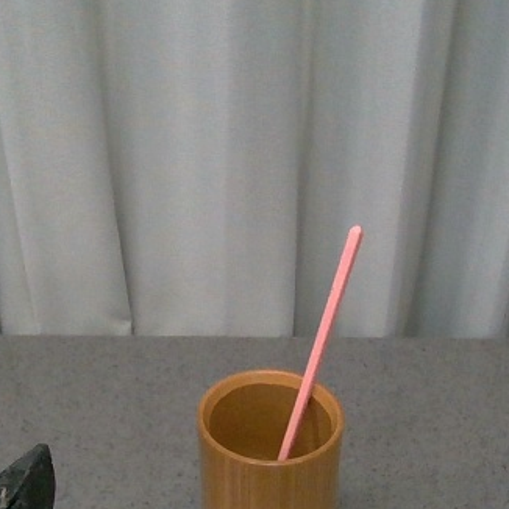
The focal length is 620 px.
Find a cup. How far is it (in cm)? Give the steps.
Position in the image: (267, 508)
Edges: (203, 492), (336, 492)
Span in pixels = 336 − 203 = 133 px
Real span ≈ 7.6 cm
Distance from the camera = focal length × real span / span in pixels = 620 × 7.6 / 133 = 35.4 cm
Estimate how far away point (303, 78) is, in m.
0.559
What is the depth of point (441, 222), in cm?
65.4
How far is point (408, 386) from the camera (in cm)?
58.5
